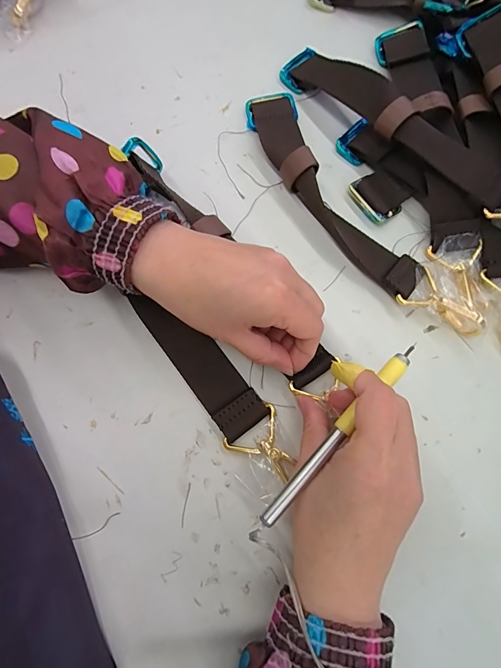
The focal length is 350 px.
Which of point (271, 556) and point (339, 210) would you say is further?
point (339, 210)

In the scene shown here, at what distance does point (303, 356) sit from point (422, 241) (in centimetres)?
14.7

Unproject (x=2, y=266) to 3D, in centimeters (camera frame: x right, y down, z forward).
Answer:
(-18.8, -5.1, 26.8)

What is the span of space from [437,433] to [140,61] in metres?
0.412

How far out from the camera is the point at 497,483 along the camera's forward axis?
24.2cm

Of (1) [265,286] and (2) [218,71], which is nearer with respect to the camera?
(1) [265,286]

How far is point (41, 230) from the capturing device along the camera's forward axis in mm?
189

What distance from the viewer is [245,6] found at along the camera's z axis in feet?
1.160

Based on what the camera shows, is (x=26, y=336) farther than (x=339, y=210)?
No

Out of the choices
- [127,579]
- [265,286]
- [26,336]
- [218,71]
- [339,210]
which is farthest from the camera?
[218,71]

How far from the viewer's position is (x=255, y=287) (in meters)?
0.196

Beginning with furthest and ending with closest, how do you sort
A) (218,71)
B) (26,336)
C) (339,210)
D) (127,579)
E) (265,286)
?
(218,71)
(339,210)
(26,336)
(127,579)
(265,286)

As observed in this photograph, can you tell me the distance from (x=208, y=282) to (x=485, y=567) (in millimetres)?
255

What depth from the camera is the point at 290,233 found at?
11.51 inches

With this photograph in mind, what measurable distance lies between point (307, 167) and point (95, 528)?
0.294 meters

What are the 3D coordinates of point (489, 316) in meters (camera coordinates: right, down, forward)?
(0.184, -0.013, 0.272)

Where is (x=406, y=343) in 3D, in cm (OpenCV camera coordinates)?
(11.8, 0.7, 26.8)

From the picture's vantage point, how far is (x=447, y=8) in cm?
30.9

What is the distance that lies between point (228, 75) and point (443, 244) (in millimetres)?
251

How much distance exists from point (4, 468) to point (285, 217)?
26.1cm

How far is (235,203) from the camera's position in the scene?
29.8 centimetres

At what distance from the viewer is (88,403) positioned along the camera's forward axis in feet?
0.826

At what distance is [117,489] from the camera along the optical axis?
23.6 cm
